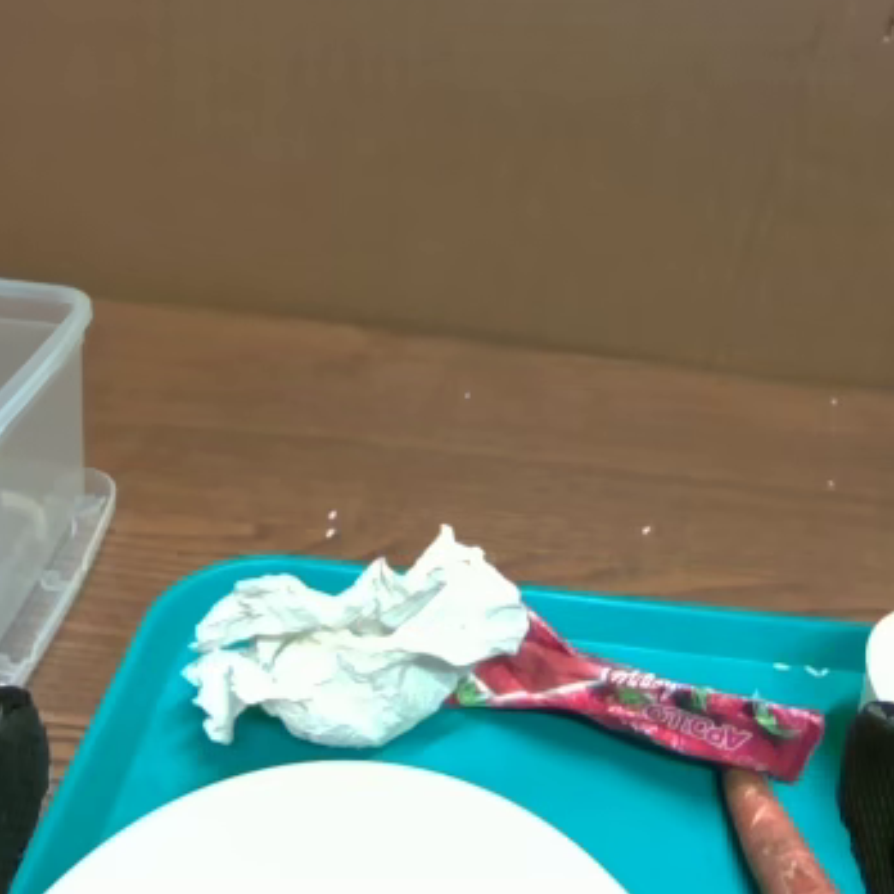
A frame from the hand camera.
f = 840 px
Where would the red wrapper land, top or bottom, once the image is given a quarter-turn counterclockwise?
=> top
Measuring sideways from the red wrapper, which edge of the frame, left or right, could a ruler reach in the shortest distance?
=> right
